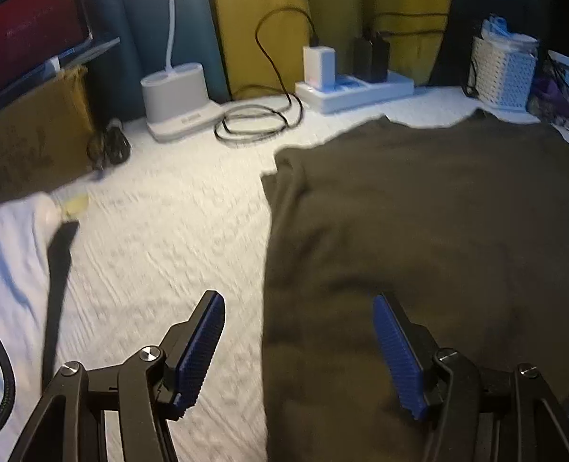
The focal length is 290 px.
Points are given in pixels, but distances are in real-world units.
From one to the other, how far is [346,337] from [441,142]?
9.79 inches

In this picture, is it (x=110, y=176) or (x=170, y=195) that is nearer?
(x=170, y=195)

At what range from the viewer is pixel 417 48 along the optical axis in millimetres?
377

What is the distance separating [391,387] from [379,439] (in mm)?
30

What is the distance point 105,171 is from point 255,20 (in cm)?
27.8

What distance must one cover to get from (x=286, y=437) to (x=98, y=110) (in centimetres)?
46.3

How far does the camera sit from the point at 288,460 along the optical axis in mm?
109

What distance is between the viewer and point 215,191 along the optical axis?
261 millimetres

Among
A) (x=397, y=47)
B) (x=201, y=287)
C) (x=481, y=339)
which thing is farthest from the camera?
(x=397, y=47)

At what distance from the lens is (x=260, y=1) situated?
29.5cm

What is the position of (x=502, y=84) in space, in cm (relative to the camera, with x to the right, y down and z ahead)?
(36.2, -24.4, 33.7)

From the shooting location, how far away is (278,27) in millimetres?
327

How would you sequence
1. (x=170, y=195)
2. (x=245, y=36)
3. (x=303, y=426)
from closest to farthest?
(x=303, y=426)
(x=170, y=195)
(x=245, y=36)

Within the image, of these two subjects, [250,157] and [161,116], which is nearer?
[250,157]

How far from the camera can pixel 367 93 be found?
1.214ft

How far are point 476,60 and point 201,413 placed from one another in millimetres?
609

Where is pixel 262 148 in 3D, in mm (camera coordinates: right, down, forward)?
(-25, -91, 309)

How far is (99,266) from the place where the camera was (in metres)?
0.205

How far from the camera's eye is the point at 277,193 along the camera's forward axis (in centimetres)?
22.7

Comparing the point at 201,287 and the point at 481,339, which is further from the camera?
the point at 201,287

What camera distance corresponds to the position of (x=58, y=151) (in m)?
0.259

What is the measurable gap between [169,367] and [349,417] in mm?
95

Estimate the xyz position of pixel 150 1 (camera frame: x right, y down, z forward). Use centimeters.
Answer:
(-17.9, -29.4, 25.8)
